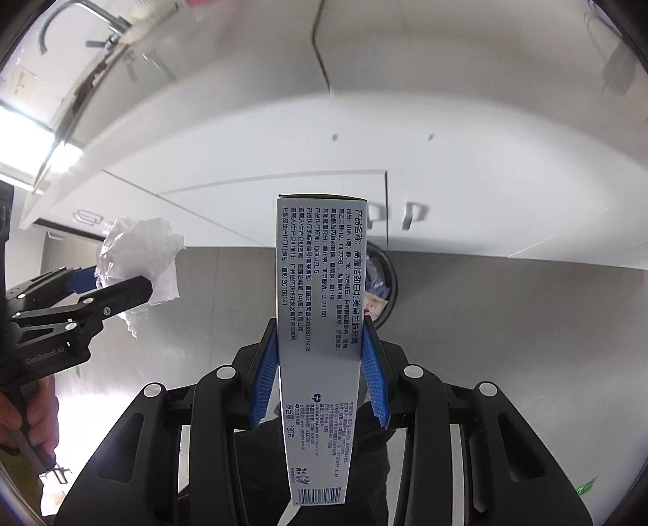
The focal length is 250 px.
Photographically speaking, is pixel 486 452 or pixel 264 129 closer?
pixel 486 452

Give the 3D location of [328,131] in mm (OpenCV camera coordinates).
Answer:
(5, -122, 212)

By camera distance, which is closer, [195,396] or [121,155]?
[195,396]

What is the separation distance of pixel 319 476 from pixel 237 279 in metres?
0.903

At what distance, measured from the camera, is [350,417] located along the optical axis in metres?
0.115

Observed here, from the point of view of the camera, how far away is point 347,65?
109 millimetres

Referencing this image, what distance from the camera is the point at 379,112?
0.168 meters

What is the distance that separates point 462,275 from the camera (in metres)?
0.750

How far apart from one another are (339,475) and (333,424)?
5.2 cm

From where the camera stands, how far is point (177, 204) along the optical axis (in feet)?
1.431

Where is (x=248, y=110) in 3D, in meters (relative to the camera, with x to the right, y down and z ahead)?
(-0.057, -0.116, 0.161)

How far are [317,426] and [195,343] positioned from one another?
105.4 cm

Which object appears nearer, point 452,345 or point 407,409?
point 407,409

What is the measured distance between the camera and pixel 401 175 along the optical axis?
11.33 inches

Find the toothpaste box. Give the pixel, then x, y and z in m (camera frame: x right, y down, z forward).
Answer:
(320, 325), at (-0.001, 0.028, 0.109)

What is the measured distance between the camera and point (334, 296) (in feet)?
0.357

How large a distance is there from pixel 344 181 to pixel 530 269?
2.655 feet

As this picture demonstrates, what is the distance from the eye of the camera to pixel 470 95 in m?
0.114

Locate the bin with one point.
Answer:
(385,285)
